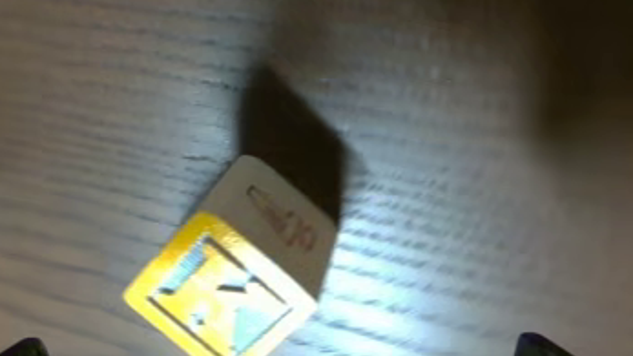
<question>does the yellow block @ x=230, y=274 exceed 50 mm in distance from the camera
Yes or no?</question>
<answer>yes</answer>
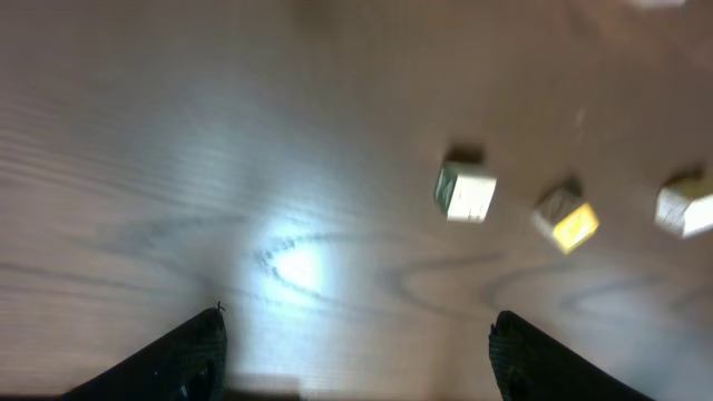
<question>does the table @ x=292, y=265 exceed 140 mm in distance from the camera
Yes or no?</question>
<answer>yes</answer>
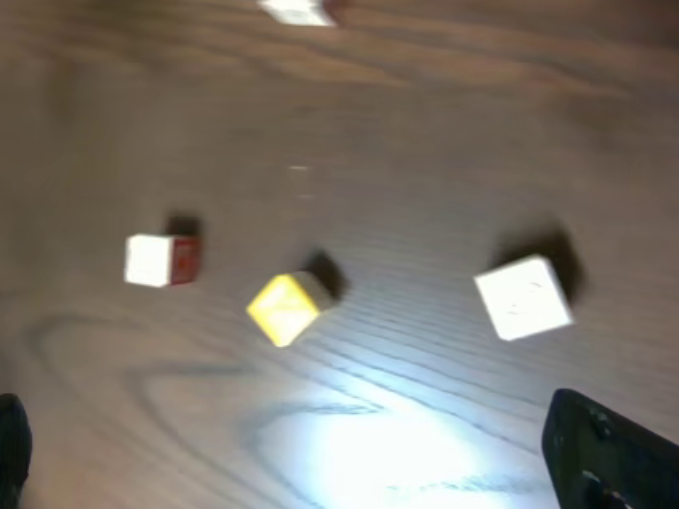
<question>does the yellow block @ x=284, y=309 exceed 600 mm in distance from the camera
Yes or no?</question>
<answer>no</answer>
